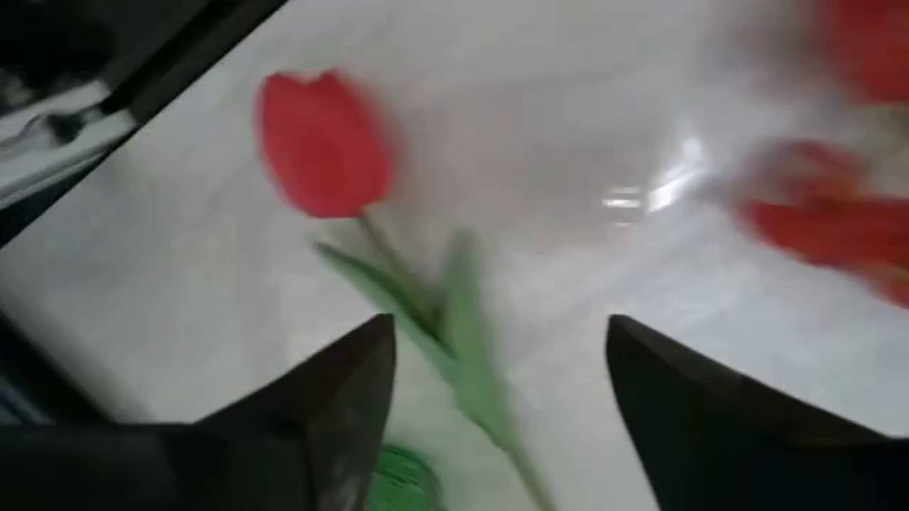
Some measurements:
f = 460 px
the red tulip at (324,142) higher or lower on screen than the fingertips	higher
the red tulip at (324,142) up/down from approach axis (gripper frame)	up 4.1 cm
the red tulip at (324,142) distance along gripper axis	4.1 cm
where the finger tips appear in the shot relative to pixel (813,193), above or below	below
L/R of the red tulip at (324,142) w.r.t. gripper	left
